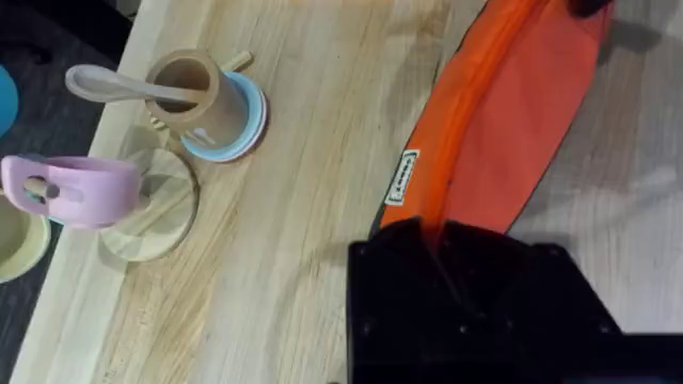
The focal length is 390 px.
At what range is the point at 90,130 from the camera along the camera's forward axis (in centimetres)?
154.9

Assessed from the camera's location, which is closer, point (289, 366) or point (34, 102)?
point (289, 366)

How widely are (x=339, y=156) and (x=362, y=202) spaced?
42 millimetres

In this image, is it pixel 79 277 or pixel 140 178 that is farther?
pixel 79 277

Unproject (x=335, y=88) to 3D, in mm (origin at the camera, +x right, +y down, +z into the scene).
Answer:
(-2, -90, 323)

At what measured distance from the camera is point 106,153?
0.374 meters

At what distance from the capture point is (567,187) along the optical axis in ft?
0.852

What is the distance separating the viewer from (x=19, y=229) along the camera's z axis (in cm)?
23.9

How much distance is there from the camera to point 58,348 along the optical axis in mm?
343

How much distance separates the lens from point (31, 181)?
216 millimetres

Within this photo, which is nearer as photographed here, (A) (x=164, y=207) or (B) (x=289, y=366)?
(B) (x=289, y=366)

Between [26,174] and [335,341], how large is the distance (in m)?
0.217

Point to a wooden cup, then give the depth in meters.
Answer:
(221, 110), 0.286 meters

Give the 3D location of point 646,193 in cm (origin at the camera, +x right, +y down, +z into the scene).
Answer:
(19.5, -0.1, 24.6)

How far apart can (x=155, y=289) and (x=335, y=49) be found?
25.4 centimetres

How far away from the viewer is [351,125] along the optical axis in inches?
12.27

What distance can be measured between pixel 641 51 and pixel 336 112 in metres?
0.217

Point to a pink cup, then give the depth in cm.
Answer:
[75, 192], 22.5 cm

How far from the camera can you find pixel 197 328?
12.22 inches
